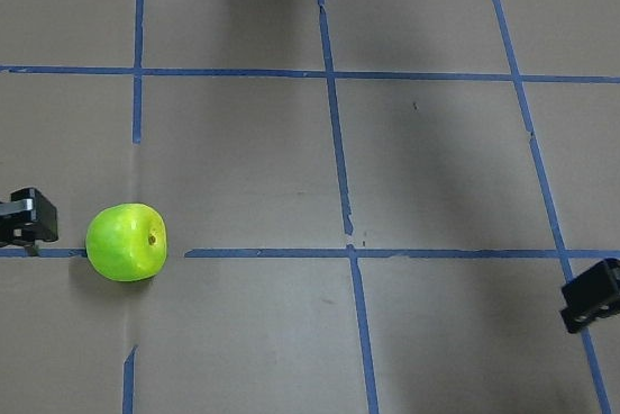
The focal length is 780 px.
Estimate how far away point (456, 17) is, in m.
1.038
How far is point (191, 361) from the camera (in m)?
0.798
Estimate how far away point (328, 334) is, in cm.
81.8
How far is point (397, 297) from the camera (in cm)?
83.9
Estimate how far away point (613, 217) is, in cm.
90.2
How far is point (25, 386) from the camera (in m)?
0.776
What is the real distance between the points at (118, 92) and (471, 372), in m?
0.502
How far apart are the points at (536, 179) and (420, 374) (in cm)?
28.4
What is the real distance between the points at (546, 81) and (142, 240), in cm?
56.3
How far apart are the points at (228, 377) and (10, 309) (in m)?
0.235
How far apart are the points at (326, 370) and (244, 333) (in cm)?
9.1
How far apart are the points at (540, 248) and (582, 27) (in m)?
0.338
